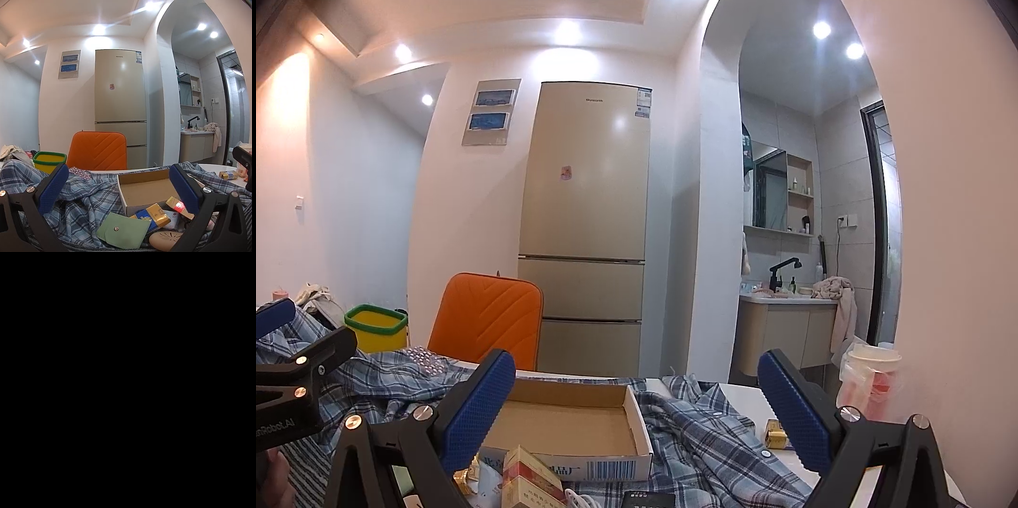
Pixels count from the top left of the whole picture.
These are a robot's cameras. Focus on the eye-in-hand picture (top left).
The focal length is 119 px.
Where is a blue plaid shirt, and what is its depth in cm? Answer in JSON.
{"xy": [87, 196], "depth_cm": 29.8}
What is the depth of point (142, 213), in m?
0.197
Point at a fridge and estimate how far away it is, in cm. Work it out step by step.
Location: (120, 108)
Endpoints: (94, 109), (146, 108)
Span in pixels = sqrt((146 - 94)^2 + (109 - 108)^2) = 52 px
Real span: about 52.3 cm
Distance = focal length * real span / span in pixels = 119 * 52.3 / 52 = 119.7 cm
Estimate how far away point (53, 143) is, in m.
1.577
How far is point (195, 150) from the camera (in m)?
1.372
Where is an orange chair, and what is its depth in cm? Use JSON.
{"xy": [97, 151], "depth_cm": 63.6}
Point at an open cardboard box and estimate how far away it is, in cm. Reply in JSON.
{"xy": [145, 190], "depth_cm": 35.1}
